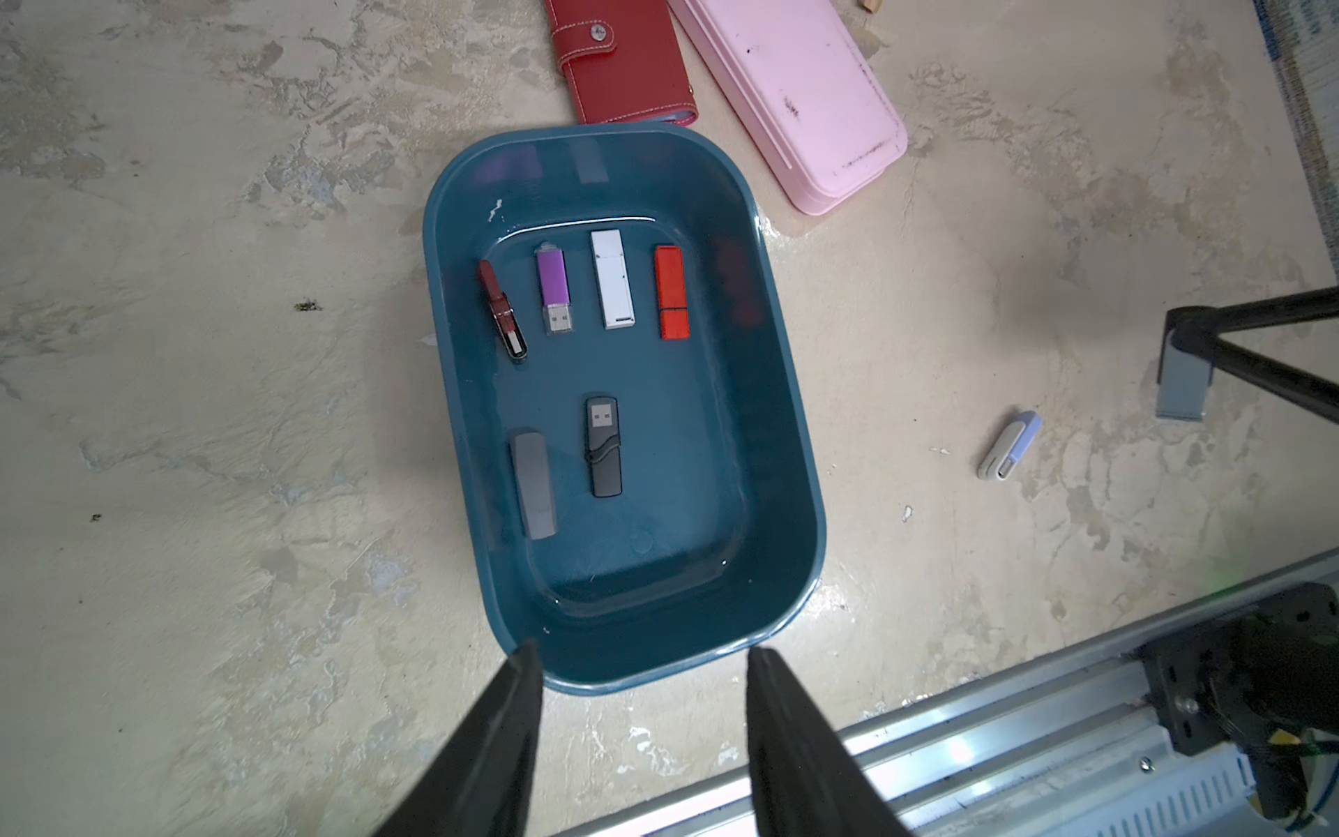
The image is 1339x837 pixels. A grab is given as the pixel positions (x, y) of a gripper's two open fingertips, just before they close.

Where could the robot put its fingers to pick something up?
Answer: [[561, 414], [635, 399]]

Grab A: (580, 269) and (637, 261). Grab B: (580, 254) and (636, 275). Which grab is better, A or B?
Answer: A

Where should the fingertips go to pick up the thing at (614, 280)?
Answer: [[582, 285], [641, 278]]

